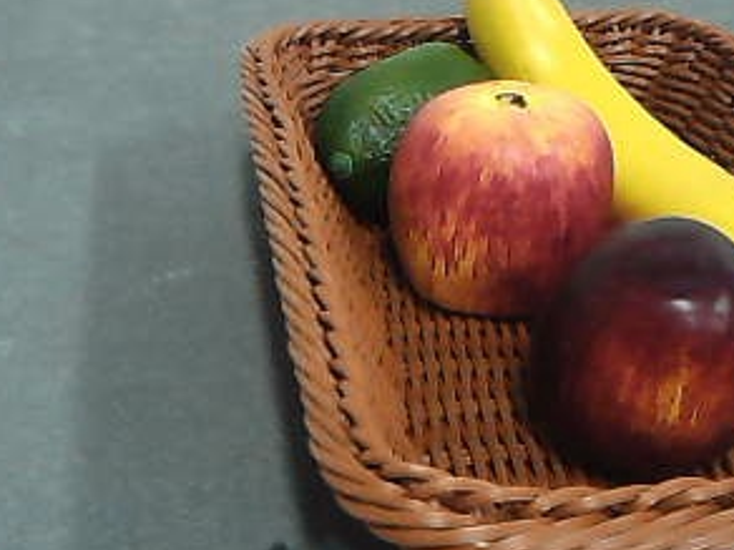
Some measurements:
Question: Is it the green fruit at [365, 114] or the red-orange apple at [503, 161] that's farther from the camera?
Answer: The green fruit is further away.

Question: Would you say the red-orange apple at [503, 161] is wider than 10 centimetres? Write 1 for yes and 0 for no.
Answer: 0

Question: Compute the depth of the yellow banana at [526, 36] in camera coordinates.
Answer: That's 41.4 centimetres.

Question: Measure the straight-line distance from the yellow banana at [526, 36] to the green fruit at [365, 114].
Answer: It comes to 6.8 centimetres.

